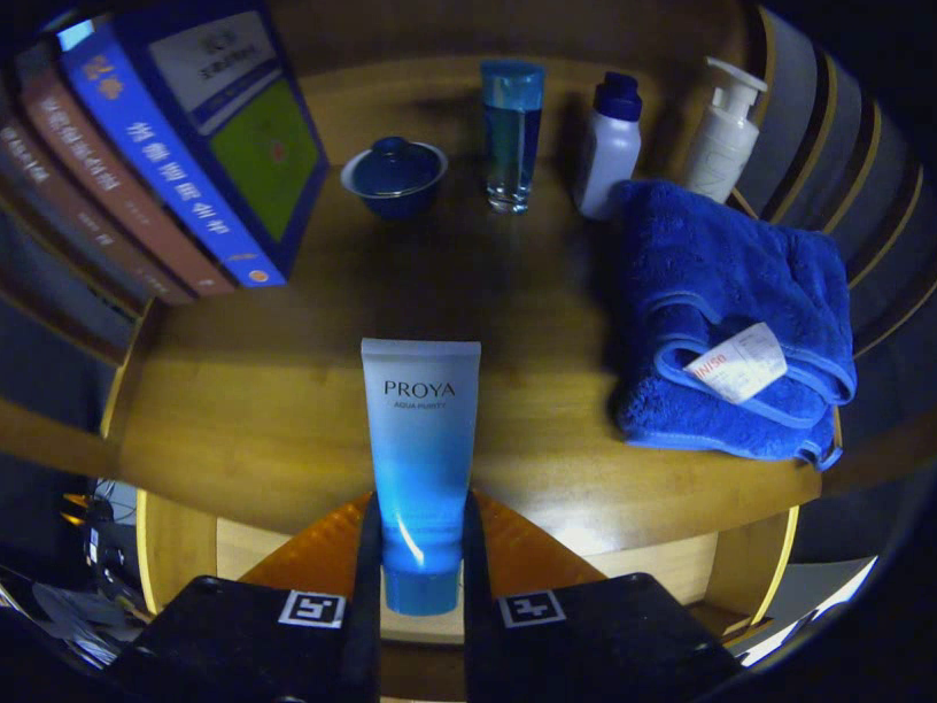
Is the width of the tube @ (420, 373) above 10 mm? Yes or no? Yes.
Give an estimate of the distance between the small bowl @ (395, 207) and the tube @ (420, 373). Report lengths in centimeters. Around 18.6 cm.
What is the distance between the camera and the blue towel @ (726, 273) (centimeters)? Around 13.8 cm.
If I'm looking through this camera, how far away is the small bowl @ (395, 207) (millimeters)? Around 244 mm.
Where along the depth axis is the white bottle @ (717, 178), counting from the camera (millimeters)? Around 182 mm.
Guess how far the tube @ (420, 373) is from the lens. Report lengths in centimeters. Around 10.5 cm.
